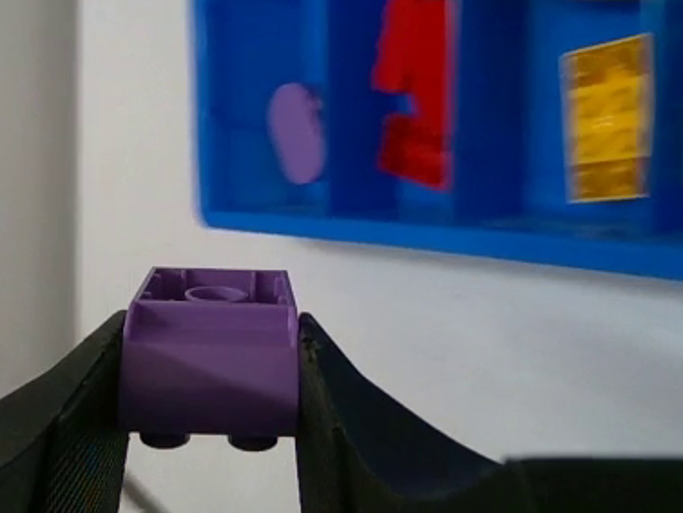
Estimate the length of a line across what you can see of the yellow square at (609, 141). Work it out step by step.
Actual size ≈ 6.4 cm
Edge pixels: (606, 41), (612, 199)
Size in pixels = √((612 − 606)² + (199 − 41)²) = 158 px
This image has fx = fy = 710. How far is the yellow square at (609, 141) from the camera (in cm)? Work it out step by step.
Depth = focal length × actual size / size in pixels = 710 × 6.4 / 158 = 28.8 cm
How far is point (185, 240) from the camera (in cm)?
61.5
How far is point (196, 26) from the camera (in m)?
0.421
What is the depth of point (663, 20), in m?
0.239
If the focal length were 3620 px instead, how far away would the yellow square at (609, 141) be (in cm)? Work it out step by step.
Depth = focal length × actual size / size in pixels = 3620 × 6.4 / 158 = 146.6 cm
